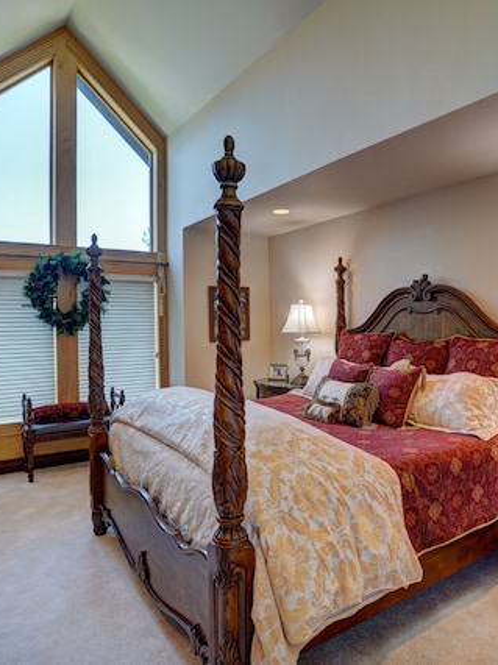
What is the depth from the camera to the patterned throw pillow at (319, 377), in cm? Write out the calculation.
Opposite edges: (329, 356), (308, 399)
Real size across the line of sight ~ 36.9 cm
Apparent size = sqrt((329 - 308)**2 + (399 - 356)**2) = 48 px
Focal length ~ 470 px
Depth = focal length * real size / apparent size = 470 * 36.9 / 48 = 361.3 cm
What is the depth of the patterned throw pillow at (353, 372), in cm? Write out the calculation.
Opposite edges: (329, 368), (369, 375)
Real size across the line of sight ~ 28.2 cm
Apparent size = sqrt((369 - 329)**2 + (375 - 368)**2) = 41 px
Depth = focal length * real size / apparent size = 470 * 28.2 / 41 = 323.3 cm
